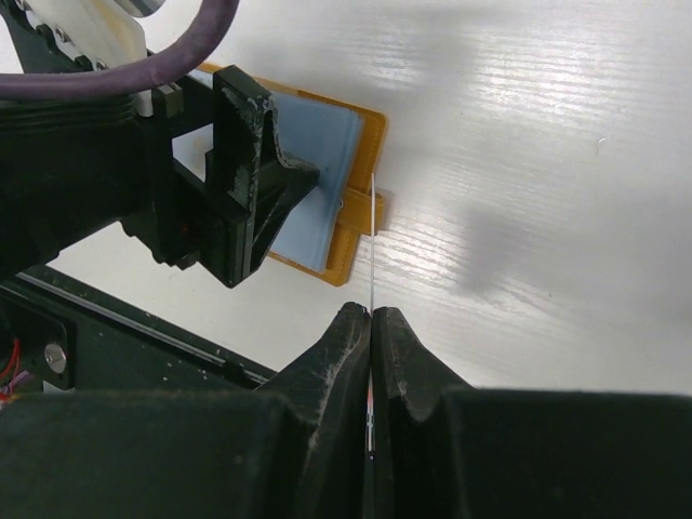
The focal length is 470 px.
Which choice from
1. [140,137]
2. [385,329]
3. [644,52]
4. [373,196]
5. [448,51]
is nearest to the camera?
[385,329]

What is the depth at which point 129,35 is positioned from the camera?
0.158 meters

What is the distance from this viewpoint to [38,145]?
0.508 feet

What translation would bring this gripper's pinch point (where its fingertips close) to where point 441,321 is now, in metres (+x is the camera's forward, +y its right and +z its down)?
(0.112, 0.046, 0.018)

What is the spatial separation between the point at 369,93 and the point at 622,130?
5.08 inches

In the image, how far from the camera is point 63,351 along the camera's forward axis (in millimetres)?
435

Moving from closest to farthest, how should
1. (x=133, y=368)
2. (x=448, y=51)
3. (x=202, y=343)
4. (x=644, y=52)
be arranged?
(x=644, y=52)
(x=448, y=51)
(x=202, y=343)
(x=133, y=368)

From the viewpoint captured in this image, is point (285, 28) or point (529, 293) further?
point (285, 28)

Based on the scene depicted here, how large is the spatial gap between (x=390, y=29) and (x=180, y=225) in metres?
0.147

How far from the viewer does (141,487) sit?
0.031 meters

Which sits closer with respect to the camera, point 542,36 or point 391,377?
point 391,377

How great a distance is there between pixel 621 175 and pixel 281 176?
159 mm

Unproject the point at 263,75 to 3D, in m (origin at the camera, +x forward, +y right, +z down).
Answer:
(0.287, -0.050, -0.112)

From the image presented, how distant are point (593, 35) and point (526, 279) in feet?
0.387

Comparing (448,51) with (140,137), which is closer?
(140,137)

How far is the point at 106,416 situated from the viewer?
34 millimetres

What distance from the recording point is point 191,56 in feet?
0.407

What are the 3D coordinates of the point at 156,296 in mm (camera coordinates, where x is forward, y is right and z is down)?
(372, -146, 29)

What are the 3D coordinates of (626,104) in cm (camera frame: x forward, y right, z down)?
(19.9, 12.6, -7.0)

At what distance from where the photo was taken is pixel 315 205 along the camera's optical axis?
0.272m

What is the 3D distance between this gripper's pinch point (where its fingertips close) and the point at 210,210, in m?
0.084

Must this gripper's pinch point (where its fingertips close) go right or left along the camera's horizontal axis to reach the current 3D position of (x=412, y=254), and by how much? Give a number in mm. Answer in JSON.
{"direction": "right", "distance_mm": 30}

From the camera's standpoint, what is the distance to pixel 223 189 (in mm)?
190

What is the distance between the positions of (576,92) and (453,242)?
0.094 meters

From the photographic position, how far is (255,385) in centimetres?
33.9

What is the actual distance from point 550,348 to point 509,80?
13.7 centimetres

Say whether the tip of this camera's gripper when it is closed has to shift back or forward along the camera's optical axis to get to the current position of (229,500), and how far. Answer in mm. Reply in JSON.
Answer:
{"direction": "back", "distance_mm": 115}
